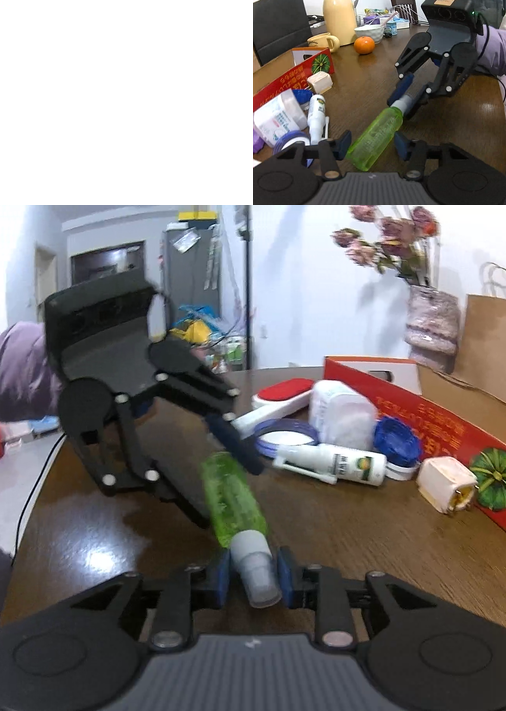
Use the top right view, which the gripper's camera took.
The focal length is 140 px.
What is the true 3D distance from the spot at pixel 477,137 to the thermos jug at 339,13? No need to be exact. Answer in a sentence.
The distance from the spot at pixel 477,137 to the thermos jug at 339,13 is 23 inches.
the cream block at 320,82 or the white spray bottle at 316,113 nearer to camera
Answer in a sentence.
Of the cream block at 320,82 and the white spray bottle at 316,113, the camera is closer to the white spray bottle.
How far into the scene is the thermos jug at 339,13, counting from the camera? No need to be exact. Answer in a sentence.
The photo places the thermos jug at 339,13 at a depth of 18 inches.
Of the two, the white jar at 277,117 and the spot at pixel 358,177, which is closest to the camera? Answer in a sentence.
Looking at the white jar at 277,117 and the spot at pixel 358,177, the camera sits closer to the spot at pixel 358,177.
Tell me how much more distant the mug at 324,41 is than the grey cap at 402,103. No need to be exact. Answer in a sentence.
Along the optical axis, the mug at 324,41 is offset behind the grey cap at 402,103 by 10 inches.
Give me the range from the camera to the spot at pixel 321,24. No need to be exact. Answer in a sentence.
The camera sees the spot at pixel 321,24 at a depth of 21 inches.
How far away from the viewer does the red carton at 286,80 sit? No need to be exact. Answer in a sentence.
The camera sees the red carton at 286,80 at a depth of 9 inches.
